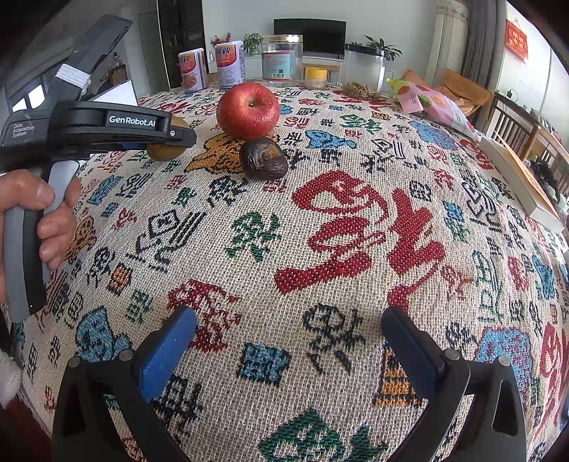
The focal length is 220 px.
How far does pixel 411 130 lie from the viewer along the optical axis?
25.5 cm

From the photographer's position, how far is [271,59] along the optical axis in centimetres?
32.8

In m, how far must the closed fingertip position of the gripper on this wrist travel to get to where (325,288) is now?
0.026

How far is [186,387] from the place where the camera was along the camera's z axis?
3.35 inches

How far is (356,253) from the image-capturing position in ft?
0.438

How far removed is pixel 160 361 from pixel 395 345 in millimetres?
101

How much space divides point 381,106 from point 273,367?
0.427 meters

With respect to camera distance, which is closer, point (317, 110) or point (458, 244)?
point (458, 244)

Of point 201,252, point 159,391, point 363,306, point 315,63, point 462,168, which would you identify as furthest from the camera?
point 315,63

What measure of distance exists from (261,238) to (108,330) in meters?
0.123

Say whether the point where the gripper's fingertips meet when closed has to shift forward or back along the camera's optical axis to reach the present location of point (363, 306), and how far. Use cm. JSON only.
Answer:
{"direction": "back", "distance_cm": 1.8}

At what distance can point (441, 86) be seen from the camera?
1289 millimetres

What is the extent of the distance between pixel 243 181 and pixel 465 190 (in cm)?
21.7

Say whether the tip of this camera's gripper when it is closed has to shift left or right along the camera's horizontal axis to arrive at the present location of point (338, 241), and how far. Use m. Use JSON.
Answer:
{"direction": "right", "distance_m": 0.032}

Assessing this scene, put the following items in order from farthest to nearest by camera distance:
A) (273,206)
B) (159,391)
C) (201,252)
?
(273,206) > (201,252) > (159,391)

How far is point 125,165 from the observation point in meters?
0.213

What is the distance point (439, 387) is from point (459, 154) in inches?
12.60

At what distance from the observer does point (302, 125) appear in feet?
0.808

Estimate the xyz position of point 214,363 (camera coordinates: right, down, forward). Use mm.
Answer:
(-37, 60, 94)

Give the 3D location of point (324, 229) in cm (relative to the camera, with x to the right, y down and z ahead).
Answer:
(2.4, -1.0, 14.4)

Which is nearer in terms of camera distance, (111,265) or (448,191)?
(111,265)

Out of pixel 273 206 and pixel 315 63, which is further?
pixel 315 63

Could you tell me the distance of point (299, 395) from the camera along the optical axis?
0.280 feet

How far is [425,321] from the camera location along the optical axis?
103mm

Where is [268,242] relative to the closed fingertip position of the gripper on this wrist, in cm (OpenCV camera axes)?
(-1.3, -3.8, 1.0)

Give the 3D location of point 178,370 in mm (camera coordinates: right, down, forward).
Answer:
(-57, 65, 90)

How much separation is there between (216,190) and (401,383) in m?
0.186
